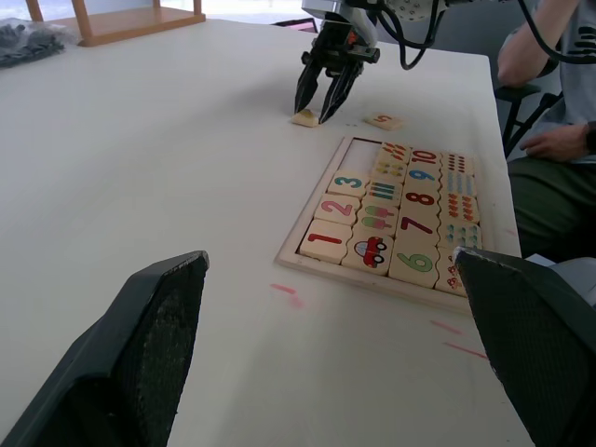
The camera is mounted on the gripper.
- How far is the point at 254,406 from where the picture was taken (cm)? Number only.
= 15.6
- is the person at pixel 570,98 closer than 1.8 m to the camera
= Yes
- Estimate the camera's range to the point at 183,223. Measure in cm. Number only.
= 25.0
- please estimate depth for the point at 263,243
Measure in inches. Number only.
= 9.4
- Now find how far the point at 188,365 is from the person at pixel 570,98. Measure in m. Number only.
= 1.286
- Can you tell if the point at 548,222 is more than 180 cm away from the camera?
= No
